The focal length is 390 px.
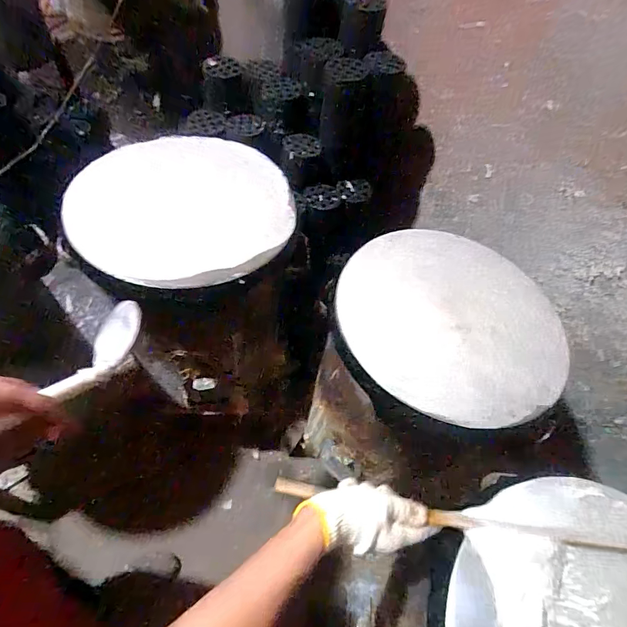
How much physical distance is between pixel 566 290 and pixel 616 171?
0.305m

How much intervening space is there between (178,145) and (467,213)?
806mm

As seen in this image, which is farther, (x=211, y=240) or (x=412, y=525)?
(x=211, y=240)

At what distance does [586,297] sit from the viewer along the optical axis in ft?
3.251

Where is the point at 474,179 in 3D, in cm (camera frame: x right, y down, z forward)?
(44.0, -36.7, 106.9)

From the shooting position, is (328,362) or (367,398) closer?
(367,398)

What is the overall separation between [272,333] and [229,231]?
0.228 m

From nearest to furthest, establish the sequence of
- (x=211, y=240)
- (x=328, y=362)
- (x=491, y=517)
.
1. (x=491, y=517)
2. (x=328, y=362)
3. (x=211, y=240)

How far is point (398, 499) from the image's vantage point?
0.432 metres

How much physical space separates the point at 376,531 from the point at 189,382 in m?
0.527

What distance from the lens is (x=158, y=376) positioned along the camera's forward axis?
2.667ft

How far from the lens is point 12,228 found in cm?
68.8

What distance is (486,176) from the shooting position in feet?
3.427

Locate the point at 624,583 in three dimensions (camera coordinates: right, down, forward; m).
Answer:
(0.350, 0.303, 0.439)

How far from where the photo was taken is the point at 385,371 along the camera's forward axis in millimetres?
563

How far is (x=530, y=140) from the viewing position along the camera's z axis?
36.70 inches

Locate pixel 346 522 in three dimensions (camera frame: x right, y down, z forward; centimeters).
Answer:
(3.3, 21.4, 39.8)

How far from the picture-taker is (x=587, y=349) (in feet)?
3.366

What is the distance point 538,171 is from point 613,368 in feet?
1.789

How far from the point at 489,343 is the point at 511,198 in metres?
0.619

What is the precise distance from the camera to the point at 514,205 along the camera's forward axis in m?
1.040

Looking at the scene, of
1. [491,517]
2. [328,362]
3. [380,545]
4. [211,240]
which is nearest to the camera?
[380,545]

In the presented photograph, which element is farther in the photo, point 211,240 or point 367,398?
point 211,240
